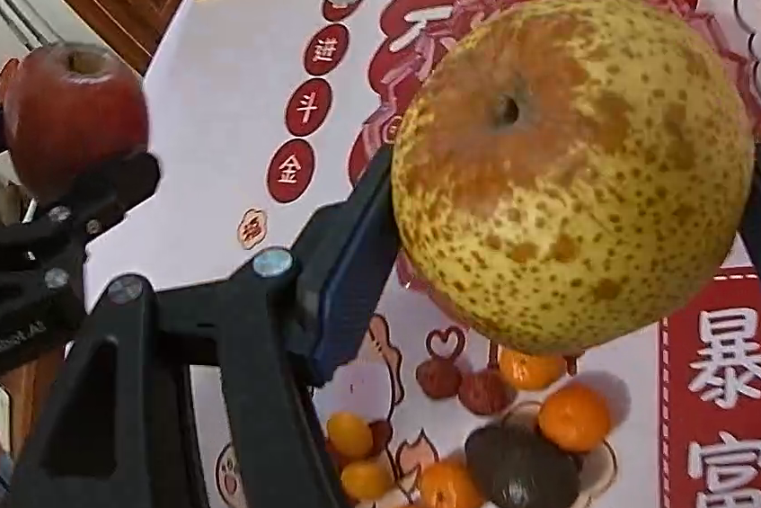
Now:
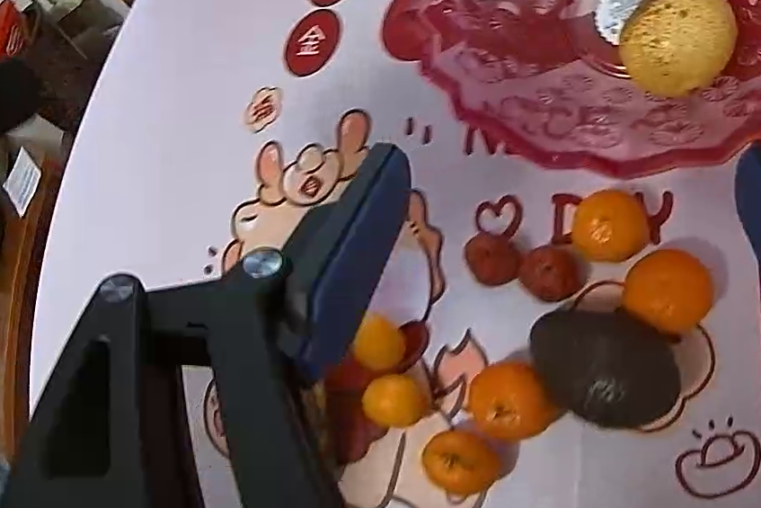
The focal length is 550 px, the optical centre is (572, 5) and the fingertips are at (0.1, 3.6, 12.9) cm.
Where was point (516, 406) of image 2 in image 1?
[453, 494]
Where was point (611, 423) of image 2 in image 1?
out of view
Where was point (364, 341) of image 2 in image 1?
[339, 432]
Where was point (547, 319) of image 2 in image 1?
[479, 432]
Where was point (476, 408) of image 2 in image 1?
[426, 492]
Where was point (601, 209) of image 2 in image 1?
[520, 354]
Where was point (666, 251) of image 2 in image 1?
[575, 386]
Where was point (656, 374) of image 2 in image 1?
[562, 481]
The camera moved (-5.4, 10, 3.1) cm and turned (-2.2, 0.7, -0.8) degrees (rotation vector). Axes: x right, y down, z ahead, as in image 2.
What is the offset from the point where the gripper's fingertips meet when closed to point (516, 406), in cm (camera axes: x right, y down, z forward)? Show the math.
Same point in image 1: (453, 494)
Lens distortion: too large to triangulate
Estimated depth ≈ 20.9 cm
Right of the camera ≈ -2.7 cm
Down from the camera ≈ 19.0 cm
From the fingertips = (right, down, depth) − fingertips = (-2.7, 19.0, 20.9) − (0.1, 3.6, 12.9) = (-2.8, 15.4, 8.0) cm
Between the fingers? no
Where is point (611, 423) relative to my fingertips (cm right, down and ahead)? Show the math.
Same point in image 1: out of view, so can't triangulate
Estimated depth ≈ 20.0 cm
Right of the camera ≈ 1.8 cm
Down from the camera ≈ 19.3 cm
From the fingertips = (right, down, depth) − fingertips = (1.8, 19.3, 20.0) − (0.1, 3.6, 12.9) = (1.7, 15.7, 7.1) cm
Between the fingers? no
